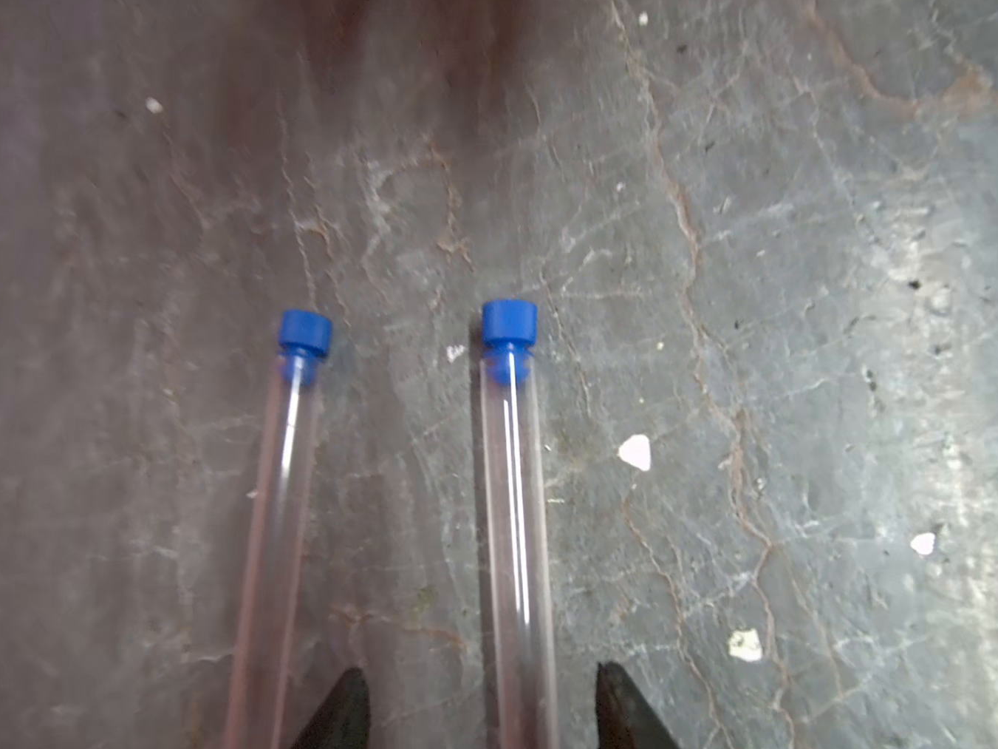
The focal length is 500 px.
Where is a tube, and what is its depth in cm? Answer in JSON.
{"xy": [529, 737], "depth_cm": 12.6}
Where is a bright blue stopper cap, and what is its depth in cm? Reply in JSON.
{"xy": [510, 315], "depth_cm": 13.3}
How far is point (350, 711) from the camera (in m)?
0.082
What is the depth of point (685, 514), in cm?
12.5
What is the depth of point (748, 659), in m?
0.116
